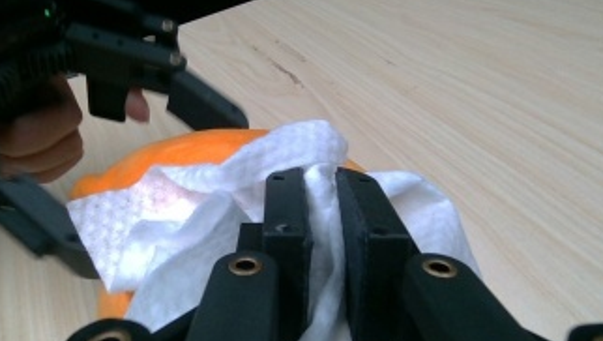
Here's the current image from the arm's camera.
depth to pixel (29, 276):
0.233 m.
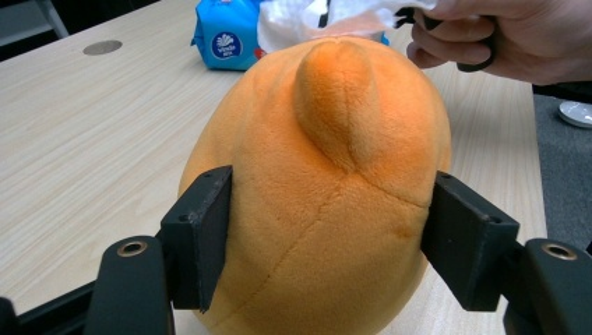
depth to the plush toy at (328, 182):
0.078 m.
